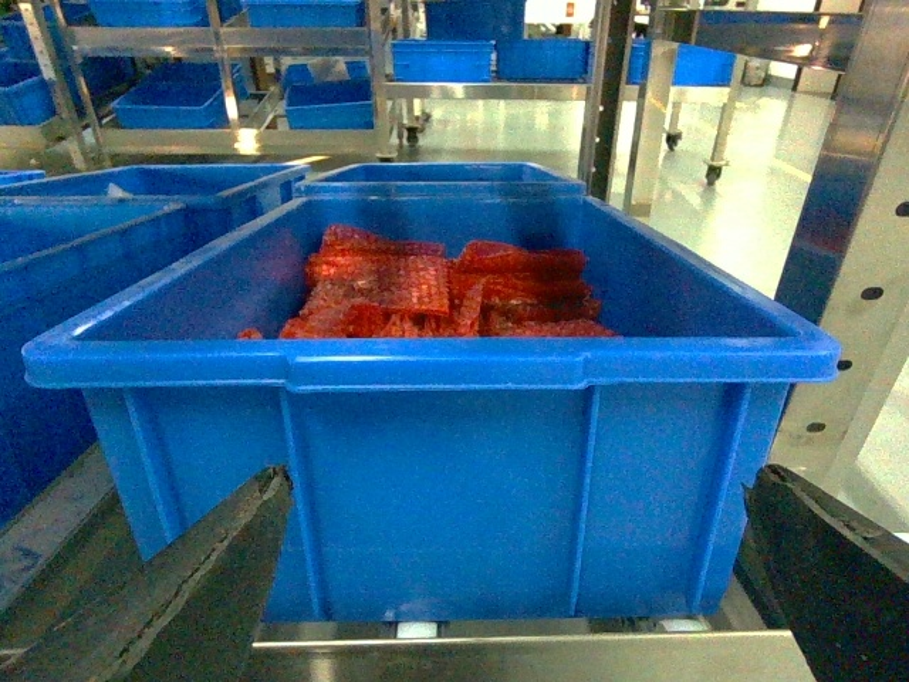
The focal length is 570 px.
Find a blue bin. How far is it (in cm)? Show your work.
Location: (428, 370)
Opposite edges: (86, 396), (789, 388)
Apparent span = √((789 - 86)² + (396 - 388)²) = 703 px
Actual span ≈ 30.9 cm
Depth = focal length × actual span / apparent span = 570 × 30.9 / 703 = 25.1 cm
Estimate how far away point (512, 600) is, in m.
0.301
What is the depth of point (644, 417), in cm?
25.4
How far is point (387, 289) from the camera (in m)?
0.557
